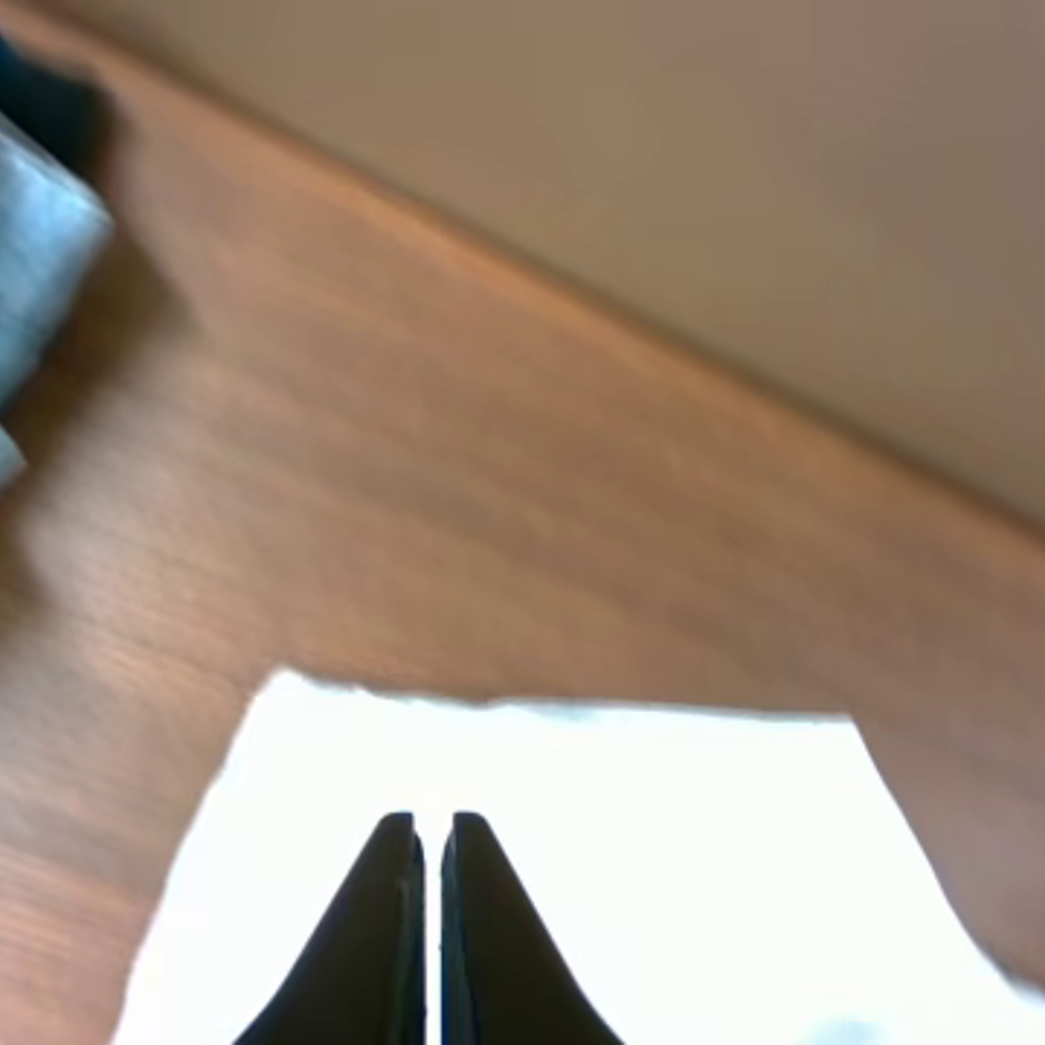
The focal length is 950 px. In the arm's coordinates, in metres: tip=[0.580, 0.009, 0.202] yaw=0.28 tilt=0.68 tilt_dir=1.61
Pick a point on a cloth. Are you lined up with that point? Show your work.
Cloth: pixel (703, 828)
Spot straight below the gripper: (314, 763)
Offset right in the image ≈ 0.131 m
Offset up in the image ≈ -0.022 m
Image right, in the arm's axes = (cos(yaw), sin(yaw)) = (cos(0.28), sin(0.28)) = (0.961, 0.276)
Image up, in the arm's axes = (-sin(yaw), cos(yaw)) = (-0.276, 0.961)
Move = offset right × image right + offset up × image up = 0.131 × (0.961, 0.276) + (-0.022) × (-0.276, 0.961) = (0.132, 0.015) m
Goal = tip + move = (0.580, 0.009) + (0.132, 0.015) = (0.712, 0.024) m
Distance to move = √(0.132² + 0.015²) = 0.133 m
Lined up (within 0.02 m)? 0.133 ≥ 0.02, so no
